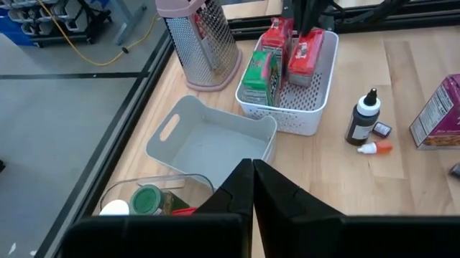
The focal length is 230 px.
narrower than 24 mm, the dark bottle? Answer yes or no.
No

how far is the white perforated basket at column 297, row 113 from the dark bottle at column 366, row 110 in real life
94 mm

